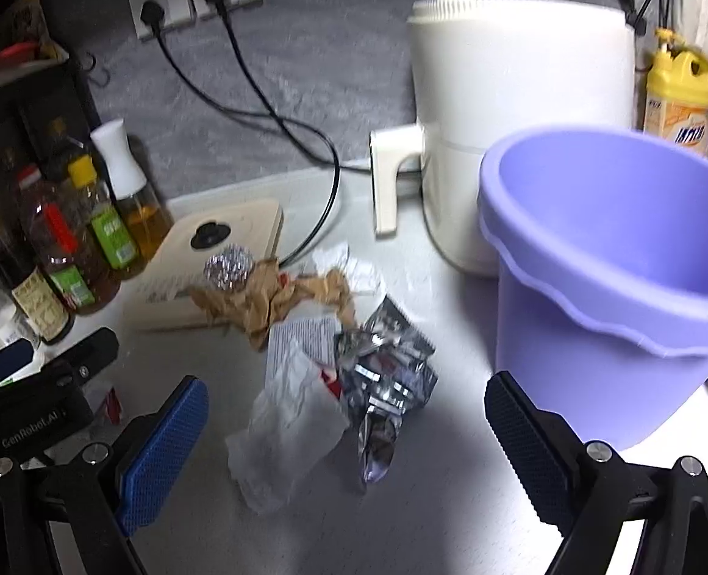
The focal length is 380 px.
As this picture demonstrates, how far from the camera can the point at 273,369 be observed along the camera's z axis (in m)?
0.29

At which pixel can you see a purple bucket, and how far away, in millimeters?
[638, 280], 103 millimeters

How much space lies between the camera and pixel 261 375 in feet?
1.03

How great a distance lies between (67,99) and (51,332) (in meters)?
0.34

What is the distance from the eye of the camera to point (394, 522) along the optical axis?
204 millimetres

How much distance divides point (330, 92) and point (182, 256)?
281 mm

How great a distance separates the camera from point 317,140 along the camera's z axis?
0.48 m

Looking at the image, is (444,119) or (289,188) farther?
(289,188)

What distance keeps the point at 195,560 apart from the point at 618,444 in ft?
0.95

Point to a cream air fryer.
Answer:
[516,122]

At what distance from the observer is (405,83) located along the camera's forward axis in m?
0.43

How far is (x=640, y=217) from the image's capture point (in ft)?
0.74

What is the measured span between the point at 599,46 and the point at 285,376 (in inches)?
13.14

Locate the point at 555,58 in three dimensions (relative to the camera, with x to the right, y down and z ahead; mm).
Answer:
(147, -161, 203)

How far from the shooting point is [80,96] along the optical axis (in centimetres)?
37.7

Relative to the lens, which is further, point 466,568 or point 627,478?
point 466,568

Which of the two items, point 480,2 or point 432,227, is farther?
point 432,227

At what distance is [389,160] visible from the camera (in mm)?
350

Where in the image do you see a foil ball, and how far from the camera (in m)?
(227, 268), 0.336 m

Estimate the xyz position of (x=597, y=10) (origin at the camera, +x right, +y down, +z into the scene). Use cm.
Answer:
(19.5, -21.3, 18.5)

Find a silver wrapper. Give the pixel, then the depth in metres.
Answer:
(385, 372), 0.248 metres

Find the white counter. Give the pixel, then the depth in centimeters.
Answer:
[407,536], 19.5 centimeters
